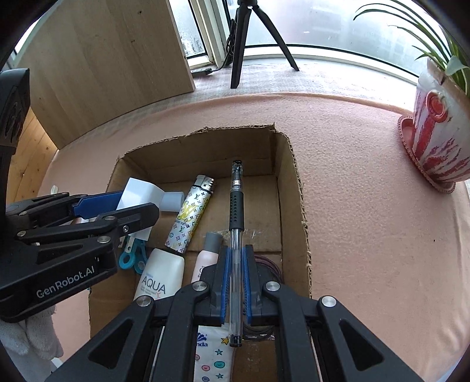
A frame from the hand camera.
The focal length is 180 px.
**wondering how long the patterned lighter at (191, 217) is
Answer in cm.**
7.9 cm

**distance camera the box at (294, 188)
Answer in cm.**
12.0 cm

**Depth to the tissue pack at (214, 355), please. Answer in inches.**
3.9 in

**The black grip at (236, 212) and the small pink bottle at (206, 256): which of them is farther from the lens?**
the small pink bottle

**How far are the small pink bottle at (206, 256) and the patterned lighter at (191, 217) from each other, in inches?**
1.6 in

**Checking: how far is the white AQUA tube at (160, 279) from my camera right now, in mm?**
136 mm

